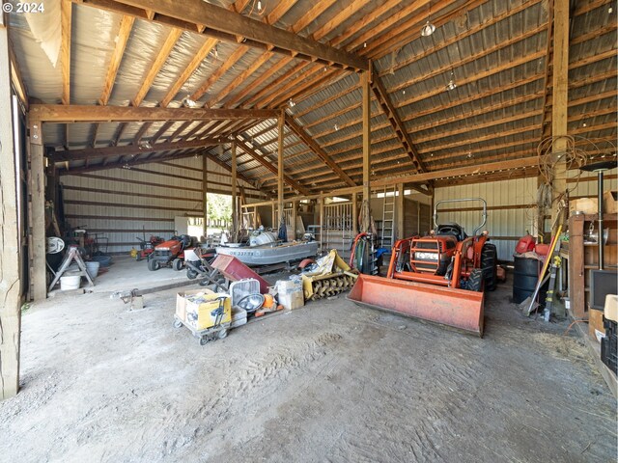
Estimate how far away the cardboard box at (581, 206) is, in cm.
315.9
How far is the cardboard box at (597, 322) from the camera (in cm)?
258.8
